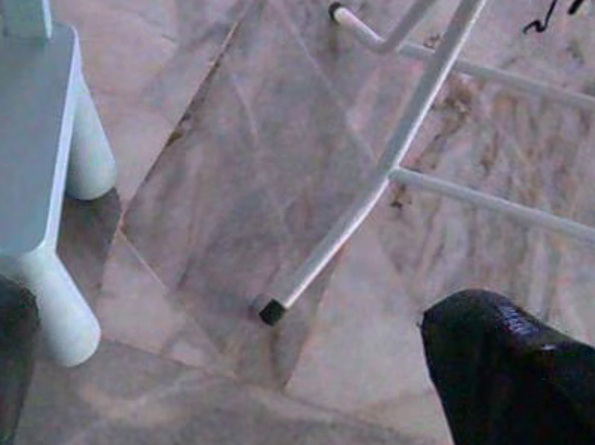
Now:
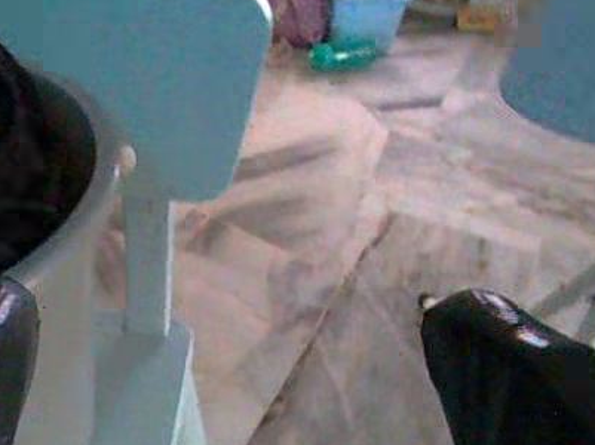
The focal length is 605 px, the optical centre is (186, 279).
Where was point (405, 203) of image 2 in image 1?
out of view
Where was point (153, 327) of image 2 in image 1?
[35, 28]
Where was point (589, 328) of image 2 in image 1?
[466, 9]
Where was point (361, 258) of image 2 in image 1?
out of view
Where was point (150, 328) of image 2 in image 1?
[32, 30]
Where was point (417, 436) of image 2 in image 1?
[317, 144]
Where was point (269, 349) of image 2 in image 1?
[176, 69]
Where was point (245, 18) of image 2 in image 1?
out of view
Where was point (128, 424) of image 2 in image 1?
[16, 123]
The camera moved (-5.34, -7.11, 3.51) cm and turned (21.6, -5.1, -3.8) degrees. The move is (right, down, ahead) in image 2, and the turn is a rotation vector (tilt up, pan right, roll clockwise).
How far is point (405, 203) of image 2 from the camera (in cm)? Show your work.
Match in image 1: out of view, so can't triangulate
Depth by eye ≈ 131.9 cm
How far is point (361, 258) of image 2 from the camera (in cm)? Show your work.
Match in image 1: out of view, so can't triangulate
Depth by eye ≈ 118.6 cm
